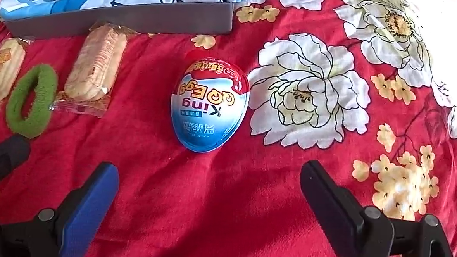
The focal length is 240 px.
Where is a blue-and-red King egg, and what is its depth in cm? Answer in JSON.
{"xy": [209, 105], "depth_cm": 14.6}
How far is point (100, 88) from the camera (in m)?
0.177
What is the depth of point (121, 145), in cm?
16.5
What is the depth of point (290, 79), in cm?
18.2
